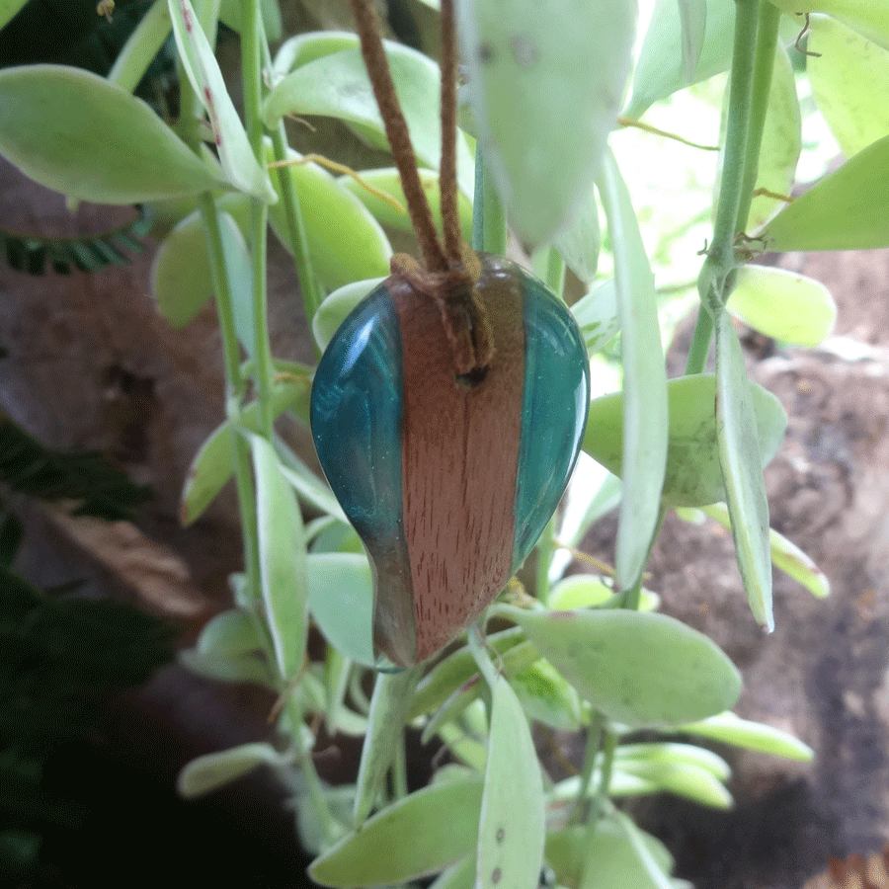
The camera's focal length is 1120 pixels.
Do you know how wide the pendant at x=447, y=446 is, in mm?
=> 27 millimetres
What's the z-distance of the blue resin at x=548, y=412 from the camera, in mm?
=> 115 millimetres
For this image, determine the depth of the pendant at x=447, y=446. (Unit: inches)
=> 4.5 inches
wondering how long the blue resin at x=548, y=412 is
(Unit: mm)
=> 28 millimetres
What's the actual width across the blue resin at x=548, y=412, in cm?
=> 0.6 centimetres
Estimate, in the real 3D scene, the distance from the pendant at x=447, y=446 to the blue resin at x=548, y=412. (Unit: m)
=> 0.011 metres
